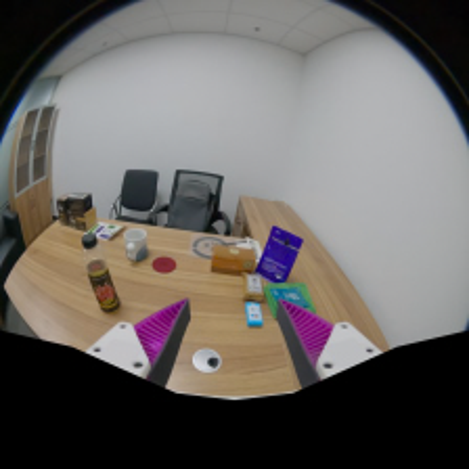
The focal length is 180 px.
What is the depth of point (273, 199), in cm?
196.3
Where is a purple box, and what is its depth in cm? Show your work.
Pixel: (281, 256)
Opposite edges: (265, 251), (294, 262)
Size in the image = √((294 − 265)² + (262 − 251)²) = 31 px
Physical size ≈ 11.4 cm
Depth = focal length × physical size / size in the image = 180 × 11.4 / 31 = 66.2 cm
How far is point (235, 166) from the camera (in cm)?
176.0
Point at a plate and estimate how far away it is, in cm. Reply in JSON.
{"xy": [204, 246], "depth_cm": 78.4}
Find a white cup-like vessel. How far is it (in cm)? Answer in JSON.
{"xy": [137, 246], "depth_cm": 56.4}
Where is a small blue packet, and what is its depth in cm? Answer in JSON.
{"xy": [254, 315], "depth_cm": 48.5}
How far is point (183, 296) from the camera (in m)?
0.518
